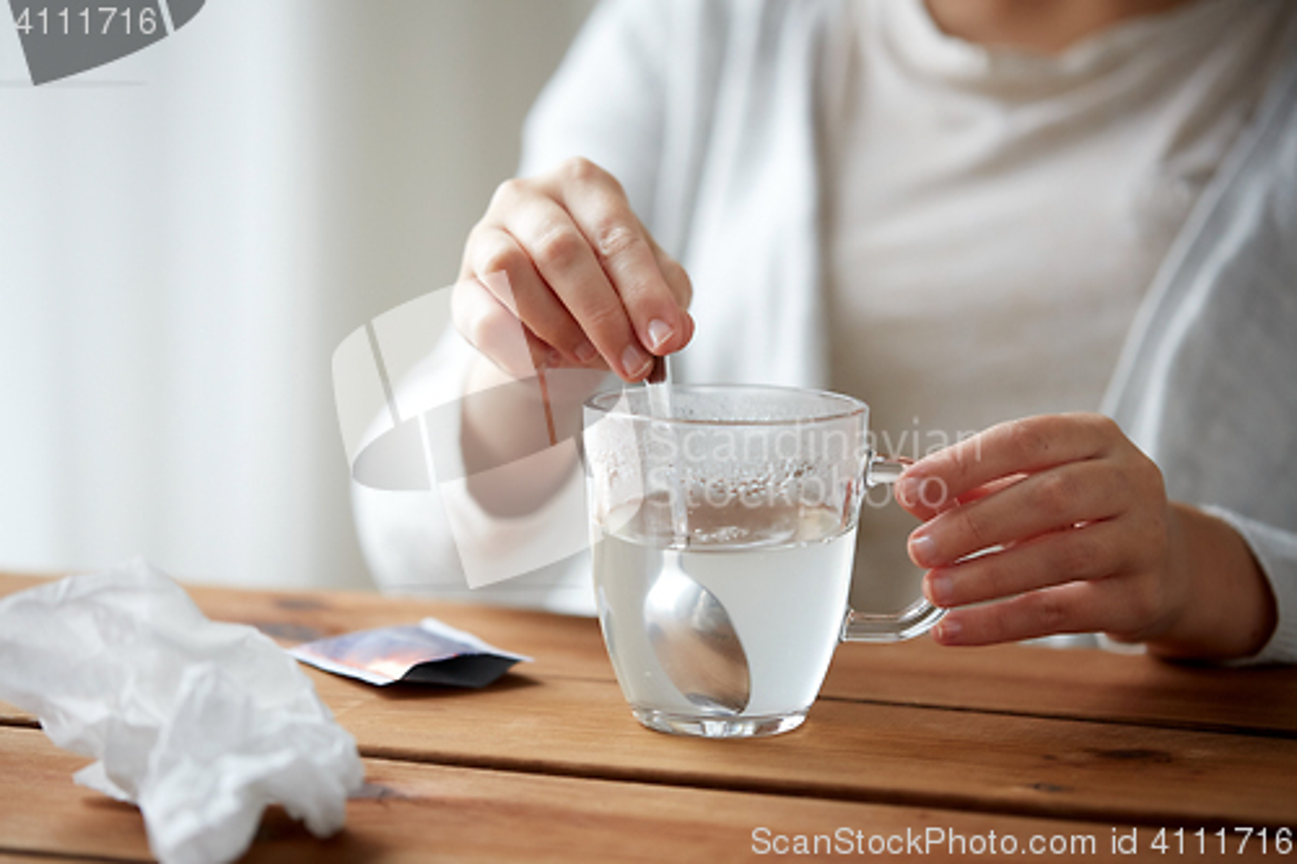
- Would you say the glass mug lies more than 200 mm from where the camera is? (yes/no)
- yes
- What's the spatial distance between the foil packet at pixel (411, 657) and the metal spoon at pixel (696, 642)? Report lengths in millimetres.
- 112 mm
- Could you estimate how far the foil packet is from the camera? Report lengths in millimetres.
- 568 mm
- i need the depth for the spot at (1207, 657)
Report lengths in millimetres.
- 617 mm
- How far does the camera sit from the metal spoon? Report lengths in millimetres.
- 504 mm
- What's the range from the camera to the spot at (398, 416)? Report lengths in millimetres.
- 593 mm
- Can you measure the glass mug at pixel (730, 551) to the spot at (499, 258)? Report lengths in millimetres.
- 119 mm
